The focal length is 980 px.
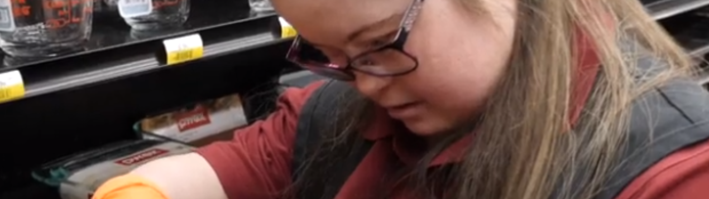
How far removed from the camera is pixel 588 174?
0.92 meters

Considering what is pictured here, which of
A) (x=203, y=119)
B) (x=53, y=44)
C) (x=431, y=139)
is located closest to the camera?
(x=431, y=139)

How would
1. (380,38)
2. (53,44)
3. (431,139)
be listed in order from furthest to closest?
(53,44) > (431,139) > (380,38)

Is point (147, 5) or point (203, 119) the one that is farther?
point (203, 119)

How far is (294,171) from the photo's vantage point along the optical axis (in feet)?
4.26

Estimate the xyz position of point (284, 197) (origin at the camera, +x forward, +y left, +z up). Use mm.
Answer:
(1301, 93, -130)

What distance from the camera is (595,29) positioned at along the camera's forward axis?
98cm

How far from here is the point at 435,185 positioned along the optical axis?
1038 millimetres

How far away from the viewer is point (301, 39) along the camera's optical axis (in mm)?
985

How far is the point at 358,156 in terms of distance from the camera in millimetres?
1189

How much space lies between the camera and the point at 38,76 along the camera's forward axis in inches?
47.3

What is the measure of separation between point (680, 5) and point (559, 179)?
1.60 m

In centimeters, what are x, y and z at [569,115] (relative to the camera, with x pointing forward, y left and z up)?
(96, -21, -2)

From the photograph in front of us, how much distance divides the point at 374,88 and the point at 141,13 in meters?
0.56

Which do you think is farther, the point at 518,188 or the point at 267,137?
the point at 267,137

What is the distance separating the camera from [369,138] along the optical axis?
1151 millimetres

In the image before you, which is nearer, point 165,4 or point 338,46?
point 338,46

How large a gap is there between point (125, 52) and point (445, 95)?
54 centimetres

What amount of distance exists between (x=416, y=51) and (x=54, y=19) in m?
0.58

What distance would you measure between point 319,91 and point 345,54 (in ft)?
1.24

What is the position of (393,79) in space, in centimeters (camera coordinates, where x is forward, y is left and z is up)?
(94, -4, 2)

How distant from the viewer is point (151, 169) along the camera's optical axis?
4.09 feet

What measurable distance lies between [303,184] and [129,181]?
0.72 feet
